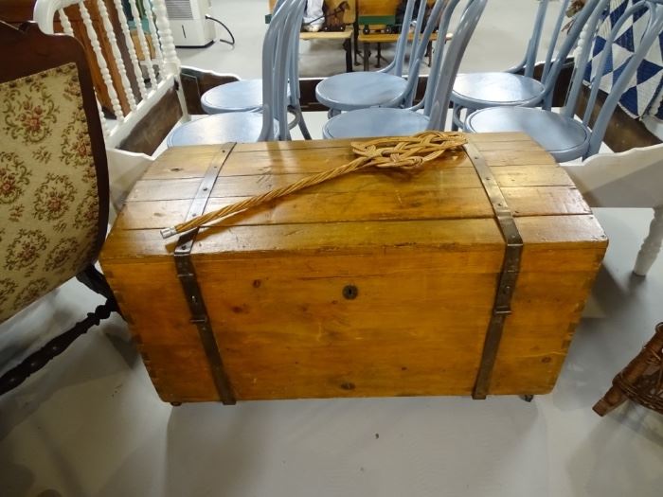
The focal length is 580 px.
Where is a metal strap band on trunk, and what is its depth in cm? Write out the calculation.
Location: (192, 280)
Edge pixels: (221, 150), (224, 403)
Apparent size = √((224 - 221)² + (403 - 150)²) = 253 px
Actual size ≈ 52.5 cm
Distance from the camera = focal length × actual size / apparent size = 580 × 52.5 / 253 = 120.4 cm
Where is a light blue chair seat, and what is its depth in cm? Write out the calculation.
Location: (536, 127)
Edge pixels: (470, 115), (588, 141)
Apparent size = √((588 - 470)² + (141 - 115)²) = 121 px
Actual size ≈ 34.8 cm
Distance from the camera = focal length × actual size / apparent size = 580 × 34.8 / 121 = 166.8 cm
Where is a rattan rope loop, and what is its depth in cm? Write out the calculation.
Location: (366, 159)
Edge pixels: (161, 230), (459, 133)
Apparent size = √((459 - 161)² + (230 - 133)²) = 313 px
Actual size ≈ 71.5 cm
Distance from the camera = focal length × actual size / apparent size = 580 × 71.5 / 313 = 132.5 cm
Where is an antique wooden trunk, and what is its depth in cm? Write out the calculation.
Location: (355, 274)
Edge pixels: (109, 281), (598, 266)
Apparent size = √((598 - 109)² + (281 - 266)²) = 489 px
Actual size ≈ 100.7 cm
Distance from the camera = focal length × actual size / apparent size = 580 × 100.7 / 489 = 119.4 cm
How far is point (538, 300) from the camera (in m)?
1.160
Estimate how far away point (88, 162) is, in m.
1.272
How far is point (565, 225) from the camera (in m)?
1.113
